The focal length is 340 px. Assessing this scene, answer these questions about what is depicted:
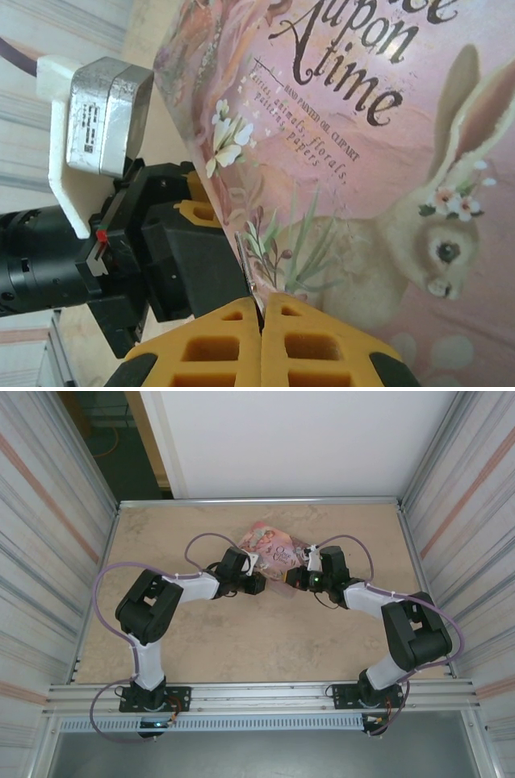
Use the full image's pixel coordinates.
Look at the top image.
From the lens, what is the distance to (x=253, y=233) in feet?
0.403

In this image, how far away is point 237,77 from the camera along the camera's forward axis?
0.148 m

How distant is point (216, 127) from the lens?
0.155 m

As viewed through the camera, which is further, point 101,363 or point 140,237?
point 101,363

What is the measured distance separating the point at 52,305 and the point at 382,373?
0.176m

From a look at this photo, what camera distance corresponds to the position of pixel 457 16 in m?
0.082

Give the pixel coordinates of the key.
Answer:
[244,264]

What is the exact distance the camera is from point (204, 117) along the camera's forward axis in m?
0.166

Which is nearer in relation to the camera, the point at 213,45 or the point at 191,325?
the point at 191,325

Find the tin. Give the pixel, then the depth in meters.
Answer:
[401, 159], 0.087 meters

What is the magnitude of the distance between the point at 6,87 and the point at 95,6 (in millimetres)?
229

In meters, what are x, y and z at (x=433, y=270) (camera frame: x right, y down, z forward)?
(0.040, 0.018, 0.077)

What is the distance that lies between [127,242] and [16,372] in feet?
2.492

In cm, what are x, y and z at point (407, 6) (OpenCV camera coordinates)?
(4.2, -5.2, 9.3)

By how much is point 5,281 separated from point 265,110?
0.150 meters

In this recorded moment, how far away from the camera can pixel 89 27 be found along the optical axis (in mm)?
661

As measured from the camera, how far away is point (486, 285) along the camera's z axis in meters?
0.069

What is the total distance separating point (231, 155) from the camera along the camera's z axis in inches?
5.59

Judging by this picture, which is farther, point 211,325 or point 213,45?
point 213,45
